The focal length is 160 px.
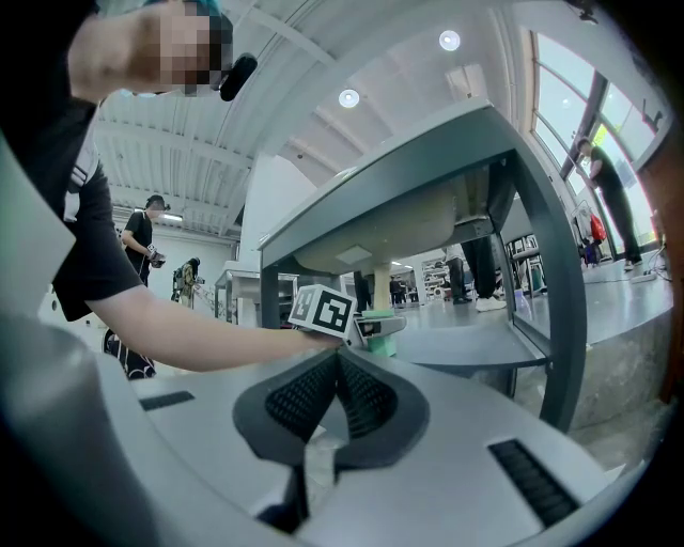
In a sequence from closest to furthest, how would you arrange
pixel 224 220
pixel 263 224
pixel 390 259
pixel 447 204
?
pixel 447 204 → pixel 390 259 → pixel 263 224 → pixel 224 220

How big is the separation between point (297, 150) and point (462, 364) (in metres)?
6.800

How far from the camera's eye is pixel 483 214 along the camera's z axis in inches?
14.37

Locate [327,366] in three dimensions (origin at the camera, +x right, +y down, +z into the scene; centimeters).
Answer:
(-0.9, 6.1, 9.3)

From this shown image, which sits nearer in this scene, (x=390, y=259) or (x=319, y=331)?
(x=319, y=331)

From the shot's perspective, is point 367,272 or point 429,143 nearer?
point 429,143

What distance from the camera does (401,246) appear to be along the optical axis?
0.348m

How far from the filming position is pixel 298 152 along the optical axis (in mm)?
5031

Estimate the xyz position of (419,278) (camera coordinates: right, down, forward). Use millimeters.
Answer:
(2641, 260, 5204)

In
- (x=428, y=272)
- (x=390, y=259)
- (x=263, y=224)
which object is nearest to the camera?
(x=390, y=259)

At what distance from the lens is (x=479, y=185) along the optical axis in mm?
260

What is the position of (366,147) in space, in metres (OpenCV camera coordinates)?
(0.874, -4.527, 5.066)

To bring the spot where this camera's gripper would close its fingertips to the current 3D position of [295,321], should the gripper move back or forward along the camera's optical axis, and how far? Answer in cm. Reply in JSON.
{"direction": "forward", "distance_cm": 13.1}

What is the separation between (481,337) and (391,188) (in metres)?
0.359

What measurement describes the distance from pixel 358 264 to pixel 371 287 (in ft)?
0.244

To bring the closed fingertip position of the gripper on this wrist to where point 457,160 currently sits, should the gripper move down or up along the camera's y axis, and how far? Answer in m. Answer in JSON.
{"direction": "up", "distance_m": 0.180}

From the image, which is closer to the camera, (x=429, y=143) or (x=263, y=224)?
(x=429, y=143)

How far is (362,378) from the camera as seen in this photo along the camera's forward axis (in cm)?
7.7

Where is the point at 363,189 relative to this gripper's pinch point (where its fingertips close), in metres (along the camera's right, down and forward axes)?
(0.040, -0.179, 0.127)

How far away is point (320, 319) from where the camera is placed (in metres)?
0.219

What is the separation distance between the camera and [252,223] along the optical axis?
1.582 metres

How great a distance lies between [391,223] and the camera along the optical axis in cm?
29.0

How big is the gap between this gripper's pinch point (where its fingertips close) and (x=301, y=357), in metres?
0.023

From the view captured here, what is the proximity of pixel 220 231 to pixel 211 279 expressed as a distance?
130.8cm

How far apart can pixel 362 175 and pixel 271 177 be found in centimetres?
216.9

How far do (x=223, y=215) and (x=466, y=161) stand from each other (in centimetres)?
430.9

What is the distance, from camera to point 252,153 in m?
1.991
